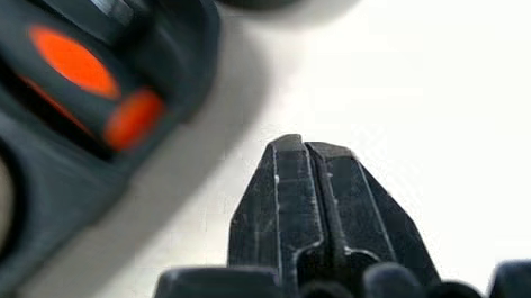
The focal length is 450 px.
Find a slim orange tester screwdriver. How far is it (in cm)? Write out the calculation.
Position in the image: (68, 68)
Opposite edges: (10, 67), (50, 16)
Size in pixels = sqrt((50 - 10)^2 + (67 - 16)^2) = 65 px
Real size: about 2.2 cm
Distance from the camera = focal length * real size / size in pixels = 450 * 2.2 / 65 = 15.2 cm
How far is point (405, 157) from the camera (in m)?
0.159
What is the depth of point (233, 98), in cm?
16.4
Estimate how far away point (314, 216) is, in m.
0.071
